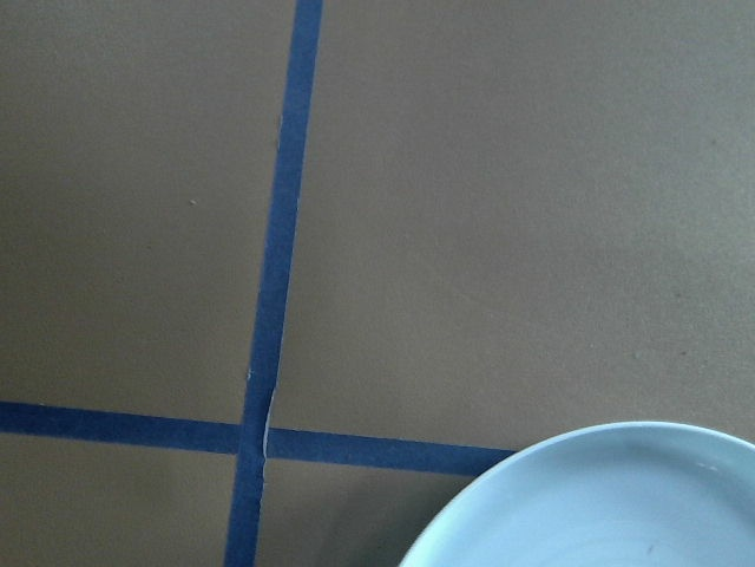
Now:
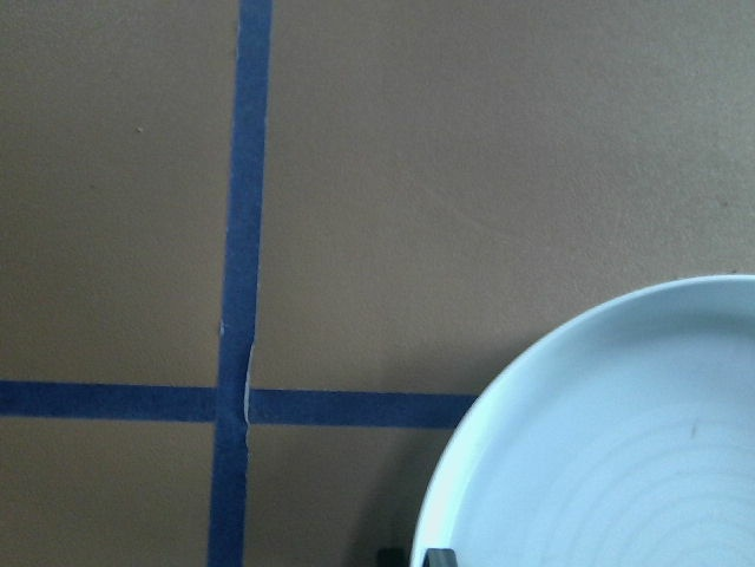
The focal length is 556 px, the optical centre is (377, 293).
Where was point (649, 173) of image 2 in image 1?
[616, 264]
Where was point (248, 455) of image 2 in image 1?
[263, 484]
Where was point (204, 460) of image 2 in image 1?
[226, 486]
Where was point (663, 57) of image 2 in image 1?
[633, 168]
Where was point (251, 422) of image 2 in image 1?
[268, 456]
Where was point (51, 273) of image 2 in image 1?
[109, 318]
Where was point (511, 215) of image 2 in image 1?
[498, 293]
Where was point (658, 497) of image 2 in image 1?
[609, 542]
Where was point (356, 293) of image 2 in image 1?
[364, 351]
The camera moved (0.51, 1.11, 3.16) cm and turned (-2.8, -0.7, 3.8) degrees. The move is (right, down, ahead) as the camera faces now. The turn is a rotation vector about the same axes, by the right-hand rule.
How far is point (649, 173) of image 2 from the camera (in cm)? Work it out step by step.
In image 1: (616, 264)
Lens distortion: small
Corrected for the turn = (616, 264) rotated by (2.8, 0.7, -3.8) degrees = (622, 220)
Shift in y = 220 − 173 = 47 px
Pixels from centre = 220 − 293 = -73 px
Depth = (focal length × move down − pixels from centre × move ahead) / shift = (556 × 1.11 − (-73) × 3.16) / 47 = (617.16 − (-230.68)) / 47 = 847.84 / 47 = 18.0 cm
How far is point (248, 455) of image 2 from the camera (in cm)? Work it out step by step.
In image 1: (263, 484)
Lens distortion: small
Corrected for the turn = (263, 484) rotated by (2.8, 0.7, -3.8) degrees = (284, 460)
Shift in x = 284 − 248 = 36 px
Pixels from centre = 284 − 377 = -93 px
Depth = (focal length × move right − pixels from centre × move ahead) / shift = (556 × 0.51 − (-93) × 3.16) / 36 = (283.56 − (-293.88)) / 36 = 577.44 / 36 = 16.0 cm
